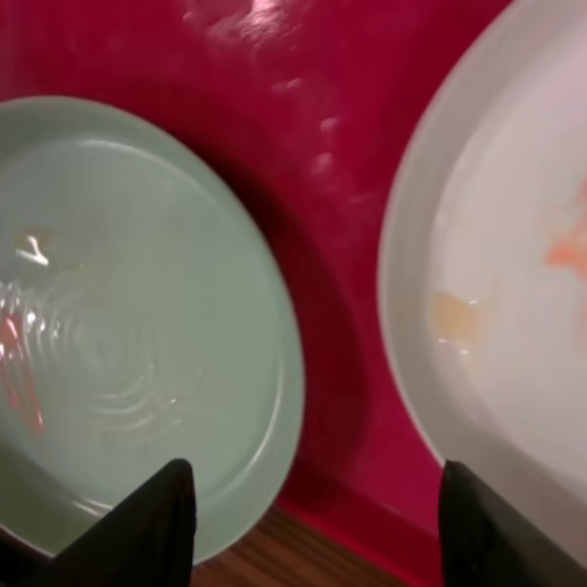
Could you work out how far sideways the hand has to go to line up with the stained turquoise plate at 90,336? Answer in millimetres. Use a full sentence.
Measured sideways from the fingers, the position of the stained turquoise plate at 90,336 is 96 mm to the left.
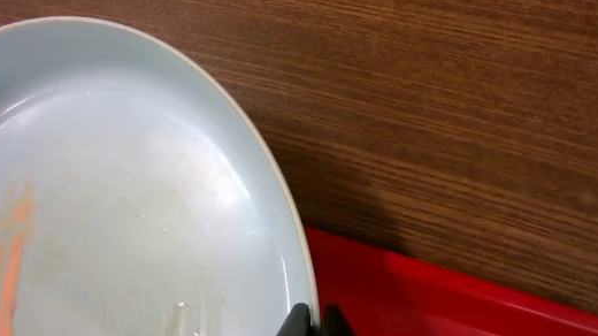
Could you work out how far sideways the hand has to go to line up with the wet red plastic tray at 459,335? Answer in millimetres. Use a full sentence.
Measured sideways from the fingers, the position of the wet red plastic tray at 459,335 is 47 mm to the right.
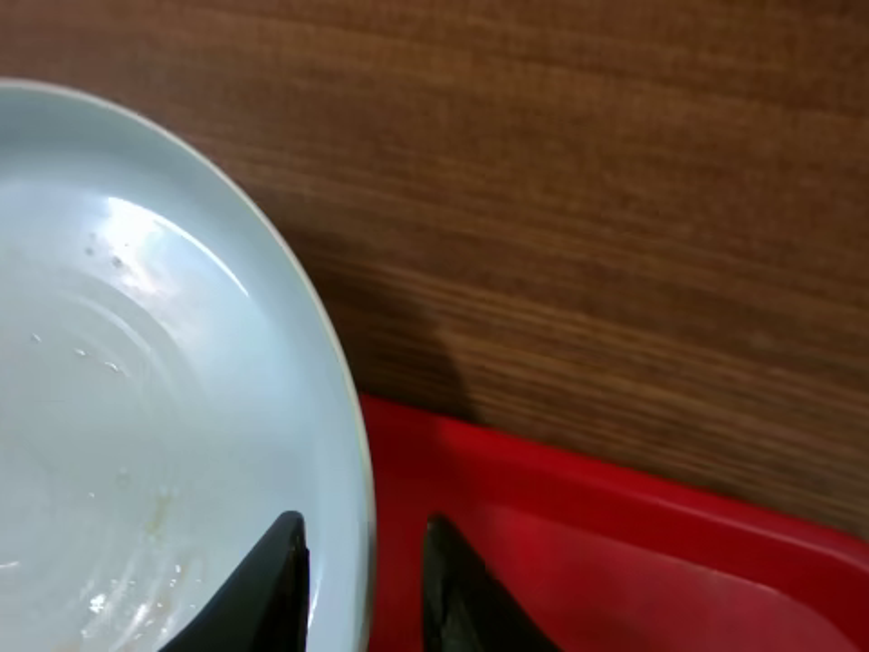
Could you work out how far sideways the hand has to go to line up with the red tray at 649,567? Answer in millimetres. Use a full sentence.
Measured sideways from the fingers, the position of the red tray at 649,567 is 62 mm to the right.
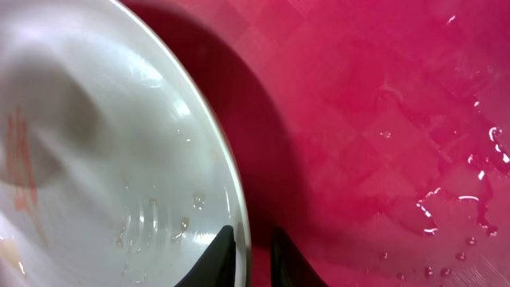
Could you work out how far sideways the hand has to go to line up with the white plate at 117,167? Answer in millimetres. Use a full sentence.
Measured sideways from the fingers, the position of the white plate at 117,167 is 57 mm to the left.
